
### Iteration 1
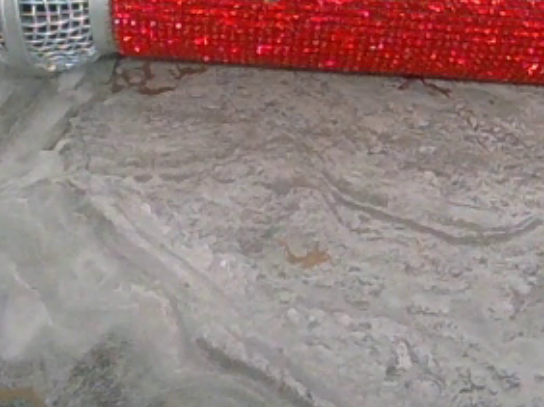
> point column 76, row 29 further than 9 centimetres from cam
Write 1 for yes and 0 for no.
1
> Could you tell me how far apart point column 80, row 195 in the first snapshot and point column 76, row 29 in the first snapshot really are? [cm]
Roughly 4.1 centimetres.
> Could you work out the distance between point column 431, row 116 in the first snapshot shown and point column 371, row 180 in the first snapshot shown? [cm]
I get 2.7 centimetres.

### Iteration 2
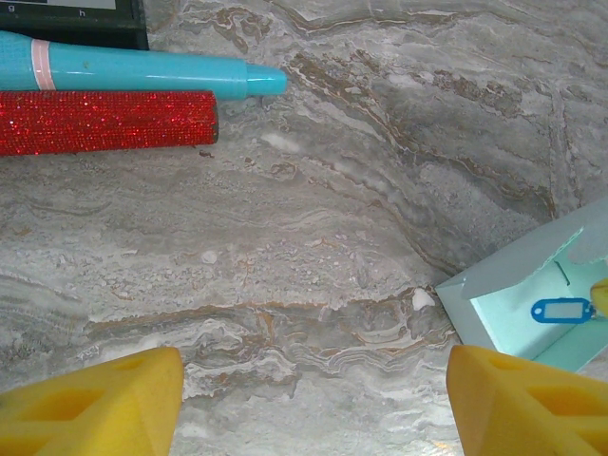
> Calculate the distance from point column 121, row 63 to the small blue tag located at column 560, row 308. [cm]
About 41.6 centimetres apart.
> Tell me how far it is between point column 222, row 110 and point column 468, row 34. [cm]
Approximately 31.4 centimetres.
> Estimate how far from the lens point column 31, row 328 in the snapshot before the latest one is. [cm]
16.7 centimetres.

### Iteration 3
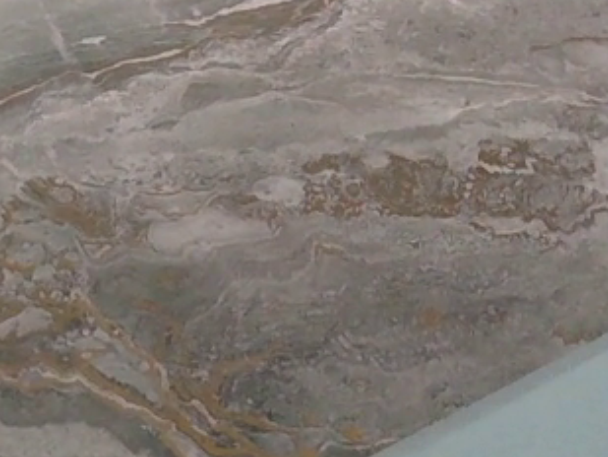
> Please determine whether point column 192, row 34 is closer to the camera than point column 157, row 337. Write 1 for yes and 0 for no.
0
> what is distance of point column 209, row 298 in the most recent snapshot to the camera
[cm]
The camera is 23.6 centimetres from point column 209, row 298 in the most recent snapshot.

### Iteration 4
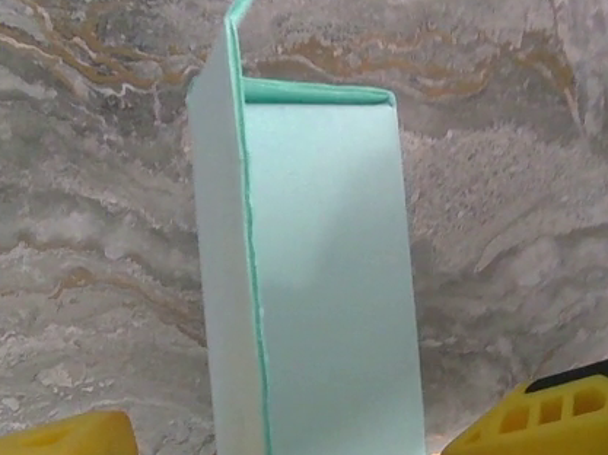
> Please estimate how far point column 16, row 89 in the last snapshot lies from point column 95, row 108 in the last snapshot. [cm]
That's roughly 2.6 centimetres.
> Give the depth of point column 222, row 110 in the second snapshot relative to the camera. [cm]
Somewhere near 30.9 centimetres.
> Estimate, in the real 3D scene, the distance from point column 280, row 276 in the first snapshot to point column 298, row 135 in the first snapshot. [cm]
It's about 4.1 centimetres.
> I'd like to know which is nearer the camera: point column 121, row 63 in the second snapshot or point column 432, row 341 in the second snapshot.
Point column 121, row 63 in the second snapshot, by the look of it.
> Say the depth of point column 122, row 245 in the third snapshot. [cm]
Around 24.0 centimetres.
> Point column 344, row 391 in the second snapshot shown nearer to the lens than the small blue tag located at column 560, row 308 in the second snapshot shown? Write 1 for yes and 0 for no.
1
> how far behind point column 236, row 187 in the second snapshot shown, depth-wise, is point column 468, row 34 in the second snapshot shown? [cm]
Roughly 13.6 centimetres farther from the camera.
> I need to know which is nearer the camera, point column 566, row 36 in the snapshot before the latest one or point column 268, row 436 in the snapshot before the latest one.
It looks like point column 268, row 436 in the snapshot before the latest one is nearer.
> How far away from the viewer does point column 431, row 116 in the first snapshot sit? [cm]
Close to 20.0 centimetres.
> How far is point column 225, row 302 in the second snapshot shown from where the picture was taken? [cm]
I'd estimate 26.9 centimetres.
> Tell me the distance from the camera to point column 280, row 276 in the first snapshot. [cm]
Point column 280, row 276 in the first snapshot sits about 17.4 centimetres away.
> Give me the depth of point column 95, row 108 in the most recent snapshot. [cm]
About 21.3 centimetres.
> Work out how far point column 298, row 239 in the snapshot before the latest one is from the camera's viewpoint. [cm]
The camera is 25.5 centimetres from point column 298, row 239 in the snapshot before the latest one.
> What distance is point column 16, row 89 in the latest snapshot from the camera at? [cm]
21.0 centimetres, roughly.
